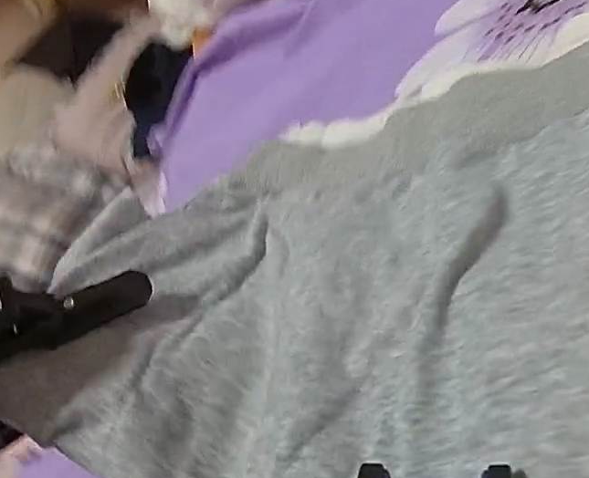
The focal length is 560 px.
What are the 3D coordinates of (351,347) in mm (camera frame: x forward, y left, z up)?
(183, -19, -36)

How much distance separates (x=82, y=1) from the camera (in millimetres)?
1715

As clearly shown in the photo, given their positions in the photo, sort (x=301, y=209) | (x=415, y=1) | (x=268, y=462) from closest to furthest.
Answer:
(x=268, y=462)
(x=301, y=209)
(x=415, y=1)

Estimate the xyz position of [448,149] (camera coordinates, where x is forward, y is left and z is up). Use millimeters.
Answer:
(215, -59, 37)

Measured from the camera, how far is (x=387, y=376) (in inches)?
6.44

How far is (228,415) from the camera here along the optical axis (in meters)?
0.20

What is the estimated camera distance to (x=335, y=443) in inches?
6.35

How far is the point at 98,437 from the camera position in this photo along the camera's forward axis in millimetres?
204

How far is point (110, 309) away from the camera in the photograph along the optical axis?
0.24 metres

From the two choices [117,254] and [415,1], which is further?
[415,1]

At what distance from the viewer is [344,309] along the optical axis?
19.6 centimetres

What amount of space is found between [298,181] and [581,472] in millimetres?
208

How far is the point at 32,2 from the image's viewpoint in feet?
5.28

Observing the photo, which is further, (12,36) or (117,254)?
(12,36)

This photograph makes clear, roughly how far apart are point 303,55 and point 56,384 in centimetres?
47.2

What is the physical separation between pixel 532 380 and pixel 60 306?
0.616ft

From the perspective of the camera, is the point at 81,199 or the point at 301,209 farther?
the point at 81,199

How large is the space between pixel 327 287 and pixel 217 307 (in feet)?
0.19

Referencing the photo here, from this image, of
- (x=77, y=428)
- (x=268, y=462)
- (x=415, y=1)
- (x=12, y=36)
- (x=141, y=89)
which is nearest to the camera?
(x=268, y=462)

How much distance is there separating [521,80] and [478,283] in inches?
3.89

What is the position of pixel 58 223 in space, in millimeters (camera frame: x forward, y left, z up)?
(996, 446, 46)

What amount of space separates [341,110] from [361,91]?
0.02m

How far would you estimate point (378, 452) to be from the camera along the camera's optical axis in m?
0.15
